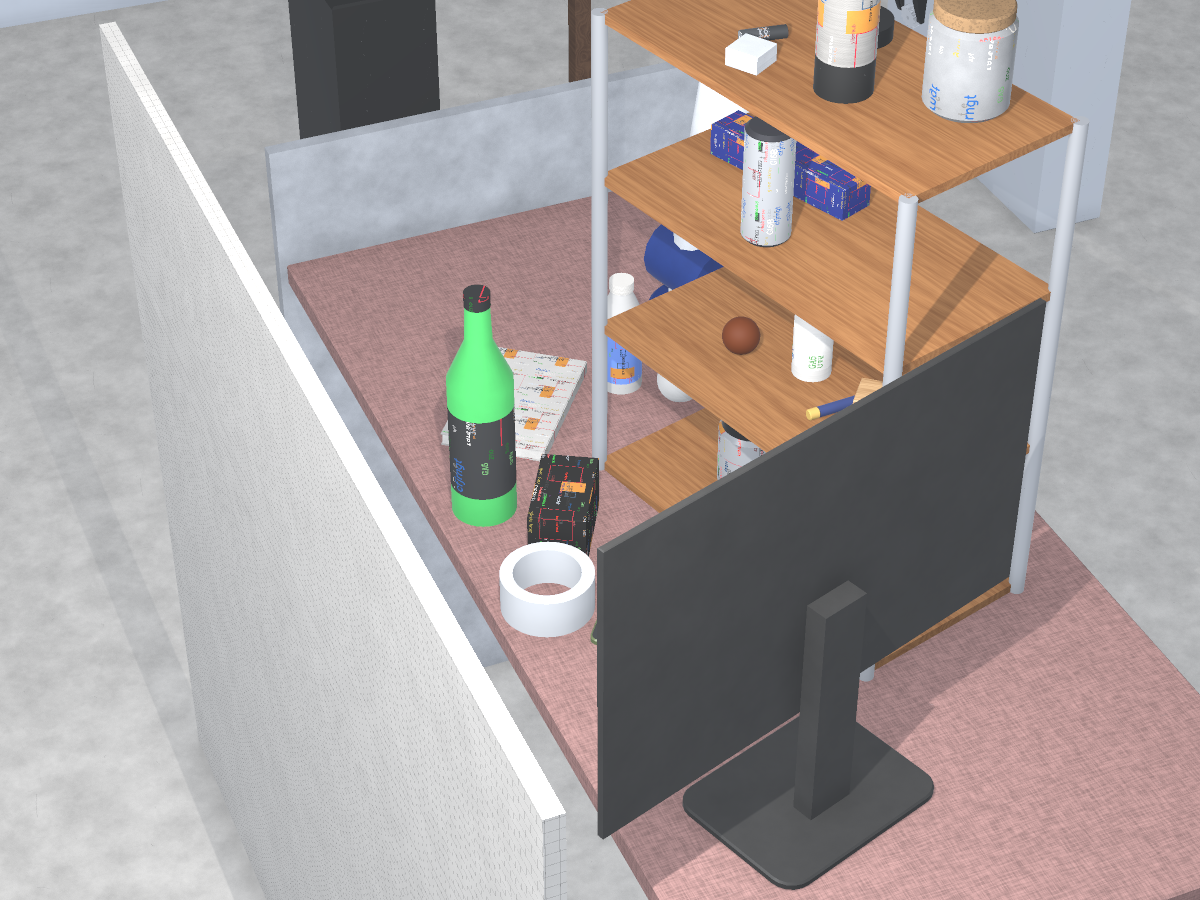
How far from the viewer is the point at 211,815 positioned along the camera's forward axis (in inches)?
142.16

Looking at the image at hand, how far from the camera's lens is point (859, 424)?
2236mm

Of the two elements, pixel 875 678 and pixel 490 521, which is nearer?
pixel 875 678

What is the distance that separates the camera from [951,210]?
490.7 cm

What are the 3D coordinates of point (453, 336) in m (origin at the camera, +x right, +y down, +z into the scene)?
(-0.187, -0.145, 3.149)

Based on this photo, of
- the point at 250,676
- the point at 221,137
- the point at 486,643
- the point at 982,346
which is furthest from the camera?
the point at 221,137

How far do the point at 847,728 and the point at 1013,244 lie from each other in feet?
8.312

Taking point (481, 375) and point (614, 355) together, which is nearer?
point (481, 375)

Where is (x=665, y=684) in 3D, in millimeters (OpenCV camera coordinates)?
(59, 211, 2223)

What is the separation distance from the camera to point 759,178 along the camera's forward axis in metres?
2.523

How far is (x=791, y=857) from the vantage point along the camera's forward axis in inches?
95.77

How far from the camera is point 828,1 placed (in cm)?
236.2

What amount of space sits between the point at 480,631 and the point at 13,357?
1.217 m

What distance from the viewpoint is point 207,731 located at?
3621mm

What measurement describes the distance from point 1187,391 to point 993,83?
2.192 metres

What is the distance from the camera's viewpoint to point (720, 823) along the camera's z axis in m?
2.469

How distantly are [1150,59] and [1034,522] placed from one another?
2789 mm
